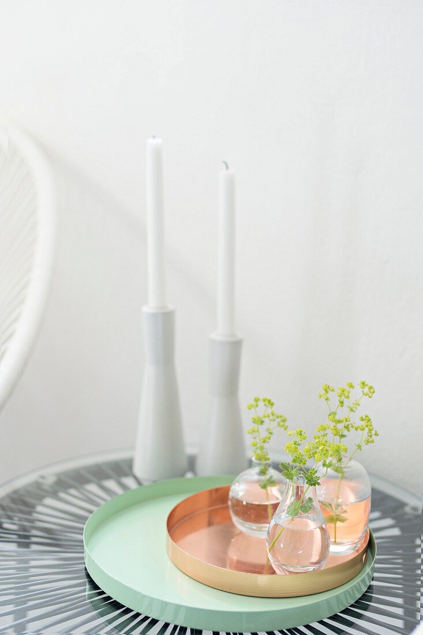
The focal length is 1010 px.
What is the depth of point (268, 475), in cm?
119.3
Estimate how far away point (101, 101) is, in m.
1.54
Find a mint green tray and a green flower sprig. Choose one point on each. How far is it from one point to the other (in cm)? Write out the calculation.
Mint green tray: at (178, 593), depth ≈ 108.2 cm
Green flower sprig: at (341, 432), depth ≈ 114.1 cm
Difference in the image plane ≈ 24.6 cm
Depth difference = 114.1 − 108.2 = 5.9 cm
Straight-line distance = √(difference in the image plane² + depth difference²) = √(24.6² + 5.9²) = 25.3 cm
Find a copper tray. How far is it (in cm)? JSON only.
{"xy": [243, 553], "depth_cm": 115.3}
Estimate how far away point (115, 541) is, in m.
1.20
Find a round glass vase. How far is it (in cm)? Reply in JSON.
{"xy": [298, 532], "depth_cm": 107.4}
